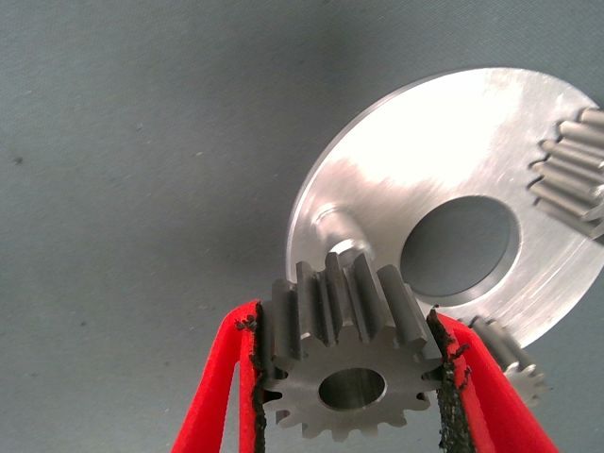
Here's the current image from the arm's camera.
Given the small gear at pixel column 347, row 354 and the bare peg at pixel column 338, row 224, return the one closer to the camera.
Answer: The small gear is closer to the camera.
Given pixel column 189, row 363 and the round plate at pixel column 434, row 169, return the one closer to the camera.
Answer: The round plate at pixel column 434, row 169 is closer to the camera.
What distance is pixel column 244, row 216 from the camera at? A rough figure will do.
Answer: It's about 14 cm away.
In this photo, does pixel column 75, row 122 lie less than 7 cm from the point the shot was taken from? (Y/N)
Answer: N
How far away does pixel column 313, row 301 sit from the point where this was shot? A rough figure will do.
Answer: Looks like 8 cm.
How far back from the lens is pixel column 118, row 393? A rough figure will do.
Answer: I'd say 17 cm.
